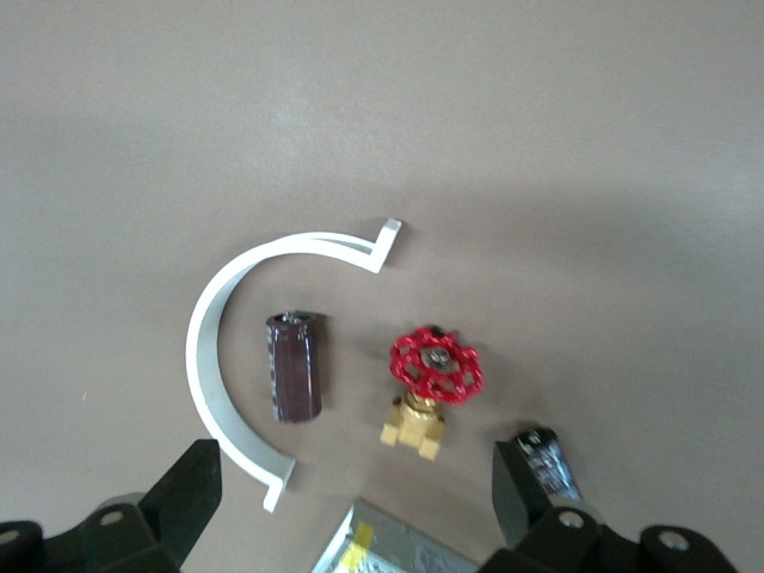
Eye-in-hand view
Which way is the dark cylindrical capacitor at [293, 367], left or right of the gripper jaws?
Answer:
left
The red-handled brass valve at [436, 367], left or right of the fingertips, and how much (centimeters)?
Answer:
3.7 to the right
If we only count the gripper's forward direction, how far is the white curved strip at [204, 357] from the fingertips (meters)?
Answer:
0.127
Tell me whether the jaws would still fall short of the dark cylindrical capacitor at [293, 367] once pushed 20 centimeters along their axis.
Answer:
Nope.
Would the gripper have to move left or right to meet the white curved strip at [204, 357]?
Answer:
left
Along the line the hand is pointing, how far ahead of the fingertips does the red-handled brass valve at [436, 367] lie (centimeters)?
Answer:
8.0
